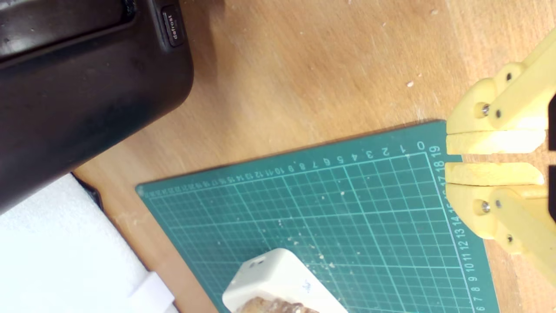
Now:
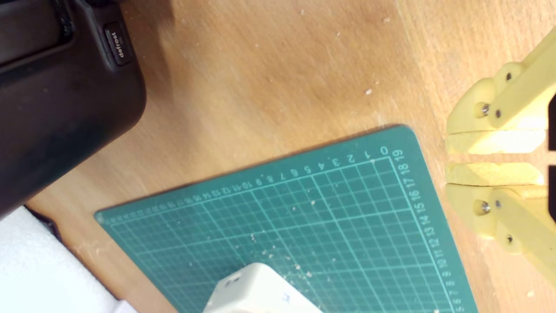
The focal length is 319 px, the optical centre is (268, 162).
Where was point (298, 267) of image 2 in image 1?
[321, 256]
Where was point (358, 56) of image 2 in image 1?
[402, 48]
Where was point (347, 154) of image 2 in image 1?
[382, 147]
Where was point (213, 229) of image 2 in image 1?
[243, 211]
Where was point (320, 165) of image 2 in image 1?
[354, 156]
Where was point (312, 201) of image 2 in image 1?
[341, 192]
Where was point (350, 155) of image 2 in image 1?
[385, 148]
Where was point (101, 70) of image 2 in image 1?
[156, 48]
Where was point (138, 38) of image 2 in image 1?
[190, 22]
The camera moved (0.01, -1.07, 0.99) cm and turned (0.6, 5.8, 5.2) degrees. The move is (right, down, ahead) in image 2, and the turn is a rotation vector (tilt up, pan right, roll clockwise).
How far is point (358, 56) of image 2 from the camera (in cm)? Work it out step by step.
In image 1: (402, 48)
Lens distortion: small
Without the rotation = (402, 48) rotated by (-0.6, -5.8, -5.2) degrees = (355, 46)
Parallax in y = 46 - 56 = -10 px
Pixels from centre = 46 - 162 = -116 px
Depth = (focal length * move down - pixels from centre * move ahead) / parallax = (319 * (-1.07) - (-116) * 0.99) / (-10) = (-341.33 - (-114.84)) / (-10) = -226.49 / (-10) = 22.6 cm
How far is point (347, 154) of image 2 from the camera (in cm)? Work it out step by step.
In image 1: (382, 147)
Lens distortion: small
Without the rotation = (382, 147) rotated by (-0.6, -5.8, -5.2) degrees = (345, 142)
Parallax in y = 142 - 154 = -12 px
Pixels from centre = 142 - 162 = -20 px
Depth = (focal length * move down - pixels from centre * move ahead) / parallax = (319 * (-1.07) - (-20) * 0.99) / (-12) = (-341.33 - (-19.8)) / (-12) = -321.53 / (-12) = 26.8 cm
